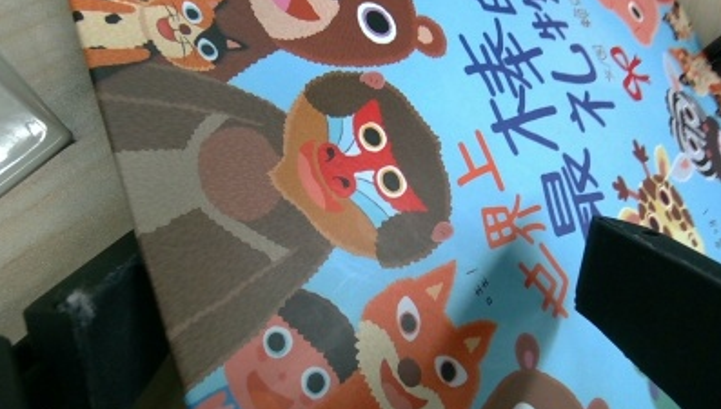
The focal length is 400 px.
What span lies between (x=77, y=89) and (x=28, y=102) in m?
0.011

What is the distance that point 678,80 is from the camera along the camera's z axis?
176mm

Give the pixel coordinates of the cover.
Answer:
[331, 166]

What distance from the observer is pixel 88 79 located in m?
0.098

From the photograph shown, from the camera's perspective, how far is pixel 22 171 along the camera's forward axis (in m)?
0.087

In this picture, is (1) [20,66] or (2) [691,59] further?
(2) [691,59]

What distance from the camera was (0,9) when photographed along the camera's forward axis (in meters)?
0.093

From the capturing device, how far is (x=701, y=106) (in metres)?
0.178

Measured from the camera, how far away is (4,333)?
79 millimetres

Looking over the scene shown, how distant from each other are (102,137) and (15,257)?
3.3 centimetres

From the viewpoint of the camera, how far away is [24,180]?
8.7 centimetres

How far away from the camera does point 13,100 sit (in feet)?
0.290

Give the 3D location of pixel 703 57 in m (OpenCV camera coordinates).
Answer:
(0.165, -0.071, 0.192)

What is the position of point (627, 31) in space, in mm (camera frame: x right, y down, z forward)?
(113, -73, 168)

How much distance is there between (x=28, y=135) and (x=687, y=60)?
0.830 ft

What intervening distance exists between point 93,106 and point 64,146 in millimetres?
13

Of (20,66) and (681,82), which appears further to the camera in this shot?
(681,82)
